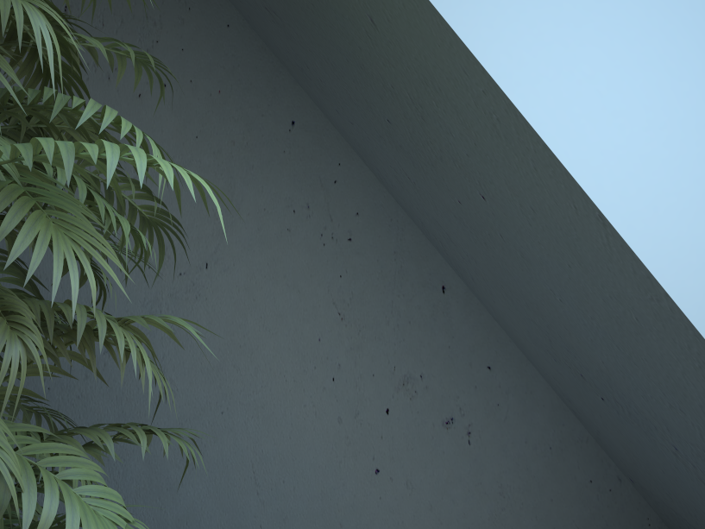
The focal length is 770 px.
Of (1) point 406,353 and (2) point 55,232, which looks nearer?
(2) point 55,232

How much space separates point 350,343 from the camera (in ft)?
6.91

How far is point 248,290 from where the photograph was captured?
2084 mm

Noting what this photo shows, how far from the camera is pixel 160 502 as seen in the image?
2.05m

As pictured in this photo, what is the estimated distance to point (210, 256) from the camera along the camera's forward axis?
6.81ft

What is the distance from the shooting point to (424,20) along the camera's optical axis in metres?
1.06

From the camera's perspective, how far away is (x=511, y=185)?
49.0 inches

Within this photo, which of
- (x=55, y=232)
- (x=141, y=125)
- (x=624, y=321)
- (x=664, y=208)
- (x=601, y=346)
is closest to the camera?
(x=55, y=232)

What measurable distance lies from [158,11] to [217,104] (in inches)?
11.6

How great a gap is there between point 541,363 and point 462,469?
376 millimetres

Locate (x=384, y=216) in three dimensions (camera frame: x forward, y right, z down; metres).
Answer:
(2.12, 0.09, -0.13)

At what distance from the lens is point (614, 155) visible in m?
1.02

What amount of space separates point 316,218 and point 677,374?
1.13 m

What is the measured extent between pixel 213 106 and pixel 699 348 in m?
1.44

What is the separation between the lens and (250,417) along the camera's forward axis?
2077 mm

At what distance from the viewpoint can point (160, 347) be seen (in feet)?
6.75

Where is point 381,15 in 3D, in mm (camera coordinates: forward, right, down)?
(1193, 46, -388)

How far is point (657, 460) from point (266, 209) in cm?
116

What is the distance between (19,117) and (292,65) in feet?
3.38

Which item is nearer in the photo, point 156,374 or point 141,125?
point 156,374

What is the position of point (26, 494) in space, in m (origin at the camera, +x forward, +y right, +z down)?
(0.85, -0.36, 0.25)

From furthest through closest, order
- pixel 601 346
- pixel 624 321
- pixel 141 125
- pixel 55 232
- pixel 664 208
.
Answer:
pixel 141 125
pixel 601 346
pixel 624 321
pixel 664 208
pixel 55 232

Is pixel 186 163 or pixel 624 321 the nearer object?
pixel 624 321
